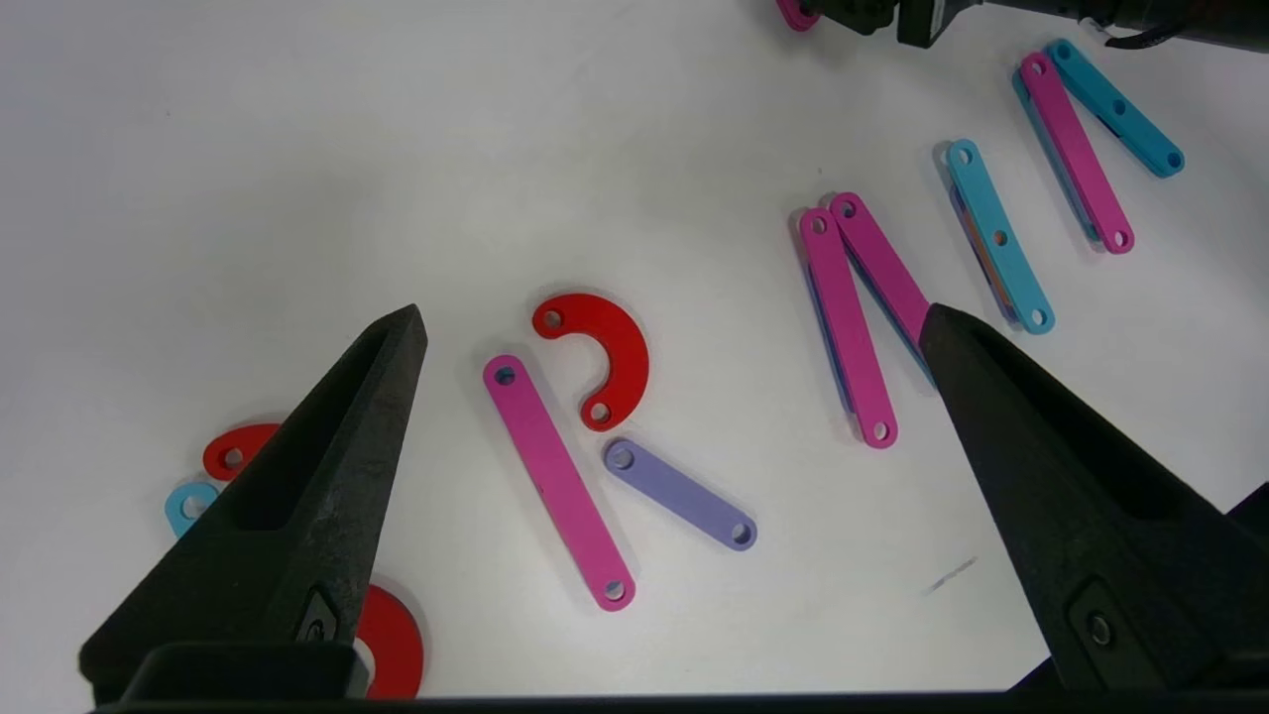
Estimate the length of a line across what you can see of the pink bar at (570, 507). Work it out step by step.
Physical size ~ 13.1 cm
Edge pixels: (494, 358), (622, 608)
Apparent size = sqrt((622 - 494)**2 + (608 - 358)**2) = 281 px
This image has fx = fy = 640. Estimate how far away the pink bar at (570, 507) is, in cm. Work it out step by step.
Depth = focal length * physical size / apparent size = 640 * 13.1 / 281 = 29.8 cm
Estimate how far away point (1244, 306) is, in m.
0.406
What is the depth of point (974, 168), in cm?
35.9
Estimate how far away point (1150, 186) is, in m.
0.398
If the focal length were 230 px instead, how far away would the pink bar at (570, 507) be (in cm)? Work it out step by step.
Depth = focal length * physical size / apparent size = 230 * 13.1 / 281 = 10.7 cm
